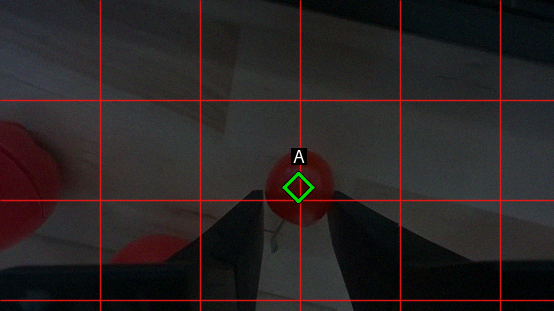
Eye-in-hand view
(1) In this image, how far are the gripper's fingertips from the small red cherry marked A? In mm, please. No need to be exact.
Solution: around 13 mm
